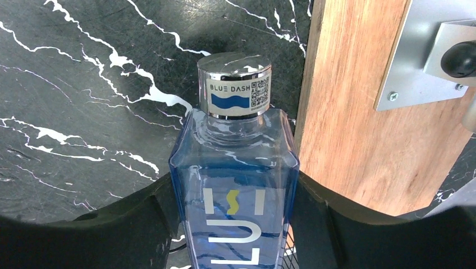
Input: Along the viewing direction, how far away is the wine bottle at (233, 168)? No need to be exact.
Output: That's 10 centimetres.
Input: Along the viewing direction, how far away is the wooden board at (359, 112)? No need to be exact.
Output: That's 20 centimetres.
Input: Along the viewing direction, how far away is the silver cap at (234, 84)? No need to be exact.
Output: That's 10 centimetres.
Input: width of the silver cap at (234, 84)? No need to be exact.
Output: Something like 3 centimetres.
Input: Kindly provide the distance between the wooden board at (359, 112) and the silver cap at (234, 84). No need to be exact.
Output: Just about 14 centimetres.
